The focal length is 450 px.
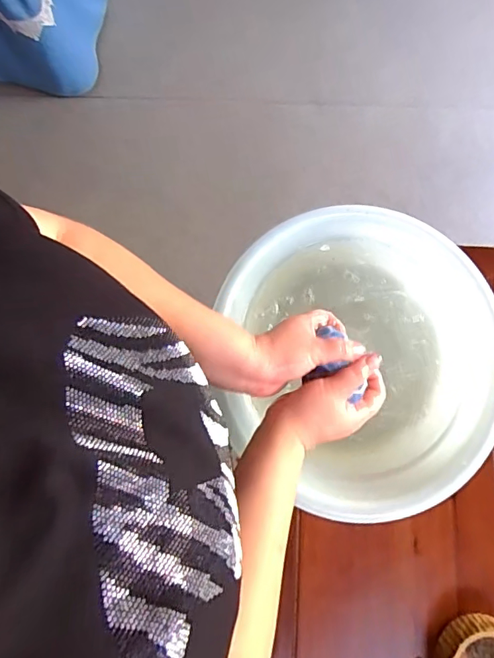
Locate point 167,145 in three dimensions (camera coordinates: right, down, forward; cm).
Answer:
(-29.4, -68.5, 159.9)

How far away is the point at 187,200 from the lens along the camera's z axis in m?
1.70

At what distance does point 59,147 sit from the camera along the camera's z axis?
160.6cm

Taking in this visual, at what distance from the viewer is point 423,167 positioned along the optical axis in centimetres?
147.4

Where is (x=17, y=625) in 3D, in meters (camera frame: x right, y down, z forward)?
(-0.090, 0.114, 0.233)

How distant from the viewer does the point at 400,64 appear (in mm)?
1611

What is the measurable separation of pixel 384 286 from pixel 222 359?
0.29 m

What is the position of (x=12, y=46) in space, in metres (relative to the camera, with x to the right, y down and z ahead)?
(-0.721, -0.876, 1.324)

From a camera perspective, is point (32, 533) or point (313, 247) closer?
point (32, 533)

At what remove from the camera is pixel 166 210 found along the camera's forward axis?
5.623 ft

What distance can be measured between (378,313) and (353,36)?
1.61 metres

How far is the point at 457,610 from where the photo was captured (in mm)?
666

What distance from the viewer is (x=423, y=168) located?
1475 mm

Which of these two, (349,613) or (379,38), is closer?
(349,613)

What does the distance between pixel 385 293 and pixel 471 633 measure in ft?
1.38

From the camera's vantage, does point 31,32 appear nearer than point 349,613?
No

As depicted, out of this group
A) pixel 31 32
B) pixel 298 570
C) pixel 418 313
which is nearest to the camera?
pixel 418 313

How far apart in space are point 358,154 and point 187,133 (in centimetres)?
63.7

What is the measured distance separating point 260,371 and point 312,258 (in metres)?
0.25

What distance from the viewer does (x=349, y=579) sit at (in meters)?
0.69

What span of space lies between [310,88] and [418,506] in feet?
5.91

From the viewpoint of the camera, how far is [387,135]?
1447mm

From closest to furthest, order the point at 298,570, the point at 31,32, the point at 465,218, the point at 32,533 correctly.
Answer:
the point at 32,533 < the point at 298,570 < the point at 31,32 < the point at 465,218
